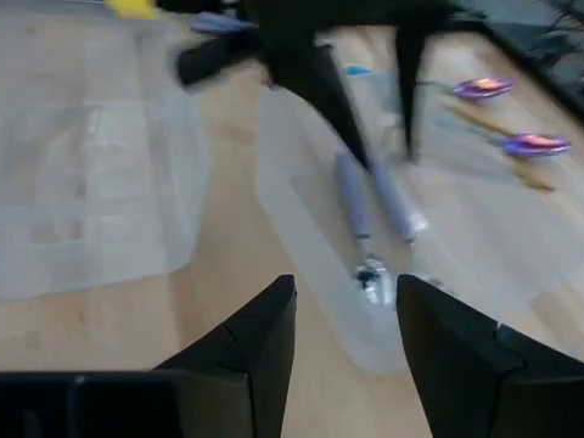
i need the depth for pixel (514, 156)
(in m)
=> 0.432 m
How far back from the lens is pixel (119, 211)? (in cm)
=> 28.7 cm
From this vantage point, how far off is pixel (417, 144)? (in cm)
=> 41.1 cm
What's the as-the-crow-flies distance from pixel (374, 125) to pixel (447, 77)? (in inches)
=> 7.5 in
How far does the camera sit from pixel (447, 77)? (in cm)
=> 52.5 cm
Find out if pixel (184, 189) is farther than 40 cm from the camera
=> no
